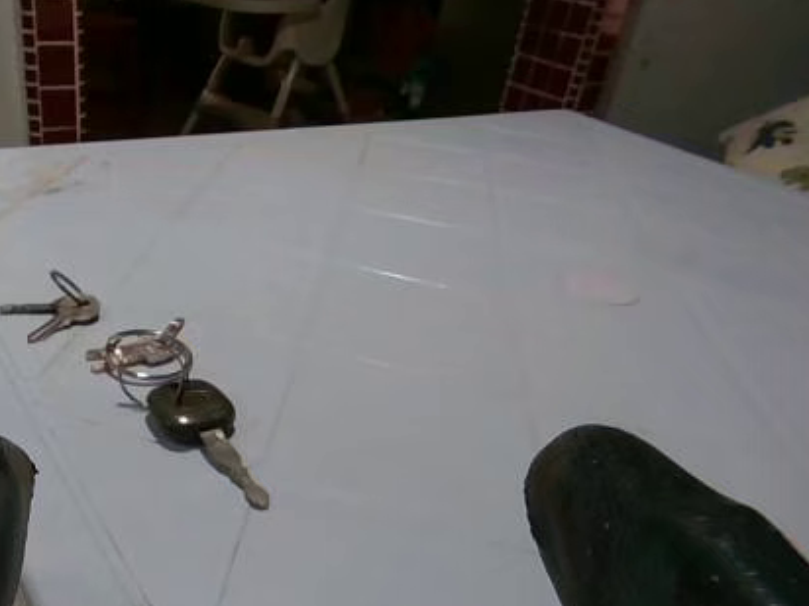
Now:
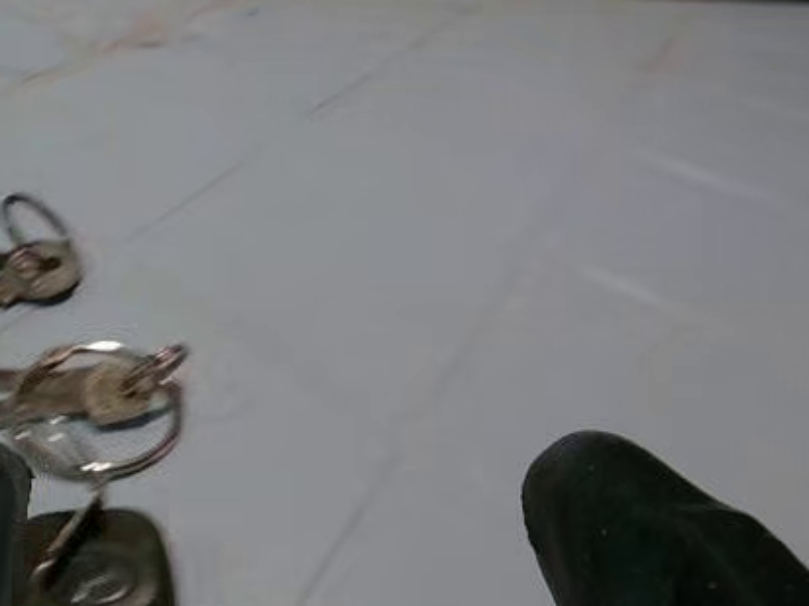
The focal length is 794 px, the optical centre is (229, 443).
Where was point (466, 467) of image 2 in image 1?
[334, 349]
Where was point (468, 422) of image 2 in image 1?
[328, 334]
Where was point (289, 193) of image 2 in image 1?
[188, 255]
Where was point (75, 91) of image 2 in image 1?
[27, 222]
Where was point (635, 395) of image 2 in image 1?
[400, 312]
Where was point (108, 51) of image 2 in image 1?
[31, 198]
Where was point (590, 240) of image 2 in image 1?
[356, 253]
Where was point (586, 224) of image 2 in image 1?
[351, 246]
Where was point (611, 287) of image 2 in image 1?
[374, 271]
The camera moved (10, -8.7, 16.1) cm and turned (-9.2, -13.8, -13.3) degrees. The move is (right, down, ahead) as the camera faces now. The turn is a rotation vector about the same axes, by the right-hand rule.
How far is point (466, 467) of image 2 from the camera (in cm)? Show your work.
In image 1: (334, 349)
Lens distortion: small
Corrected for the turn = (334, 349) rotated by (9.2, 13.8, 13.3) degrees = (582, 259)
Parallax in y = 259 − 467 = -208 px
Pixels from centre = 259 − 443 = -184 px
Depth = (focal length × move down − pixels from centre × move ahead) ÷ parallax = (794 × (-8.7) − (-184) × 16.1) ÷ (-208) = (-6907.8 − (-2962.4)) ÷ (-208) = -3945.4 ÷ (-208) = 19.0 cm
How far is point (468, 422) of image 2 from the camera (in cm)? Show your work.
In image 1: (328, 334)
Lens distortion: small
Corrected for the turn = (328, 334) rotated by (9.2, 13.8, 13.3) degrees = (580, 241)
Parallax in y = 241 − 422 = -181 px
Pixels from centre = 241 − 443 = -202 px
Depth = (focal length × move down − pixels from centre × move ahead) ÷ parallax = (794 × (-8.7) − (-202) × 16.1) ÷ (-181) = (-6907.8 − (-3252.2)) ÷ (-181) = -3655.6 ÷ (-181) = 20.2 cm
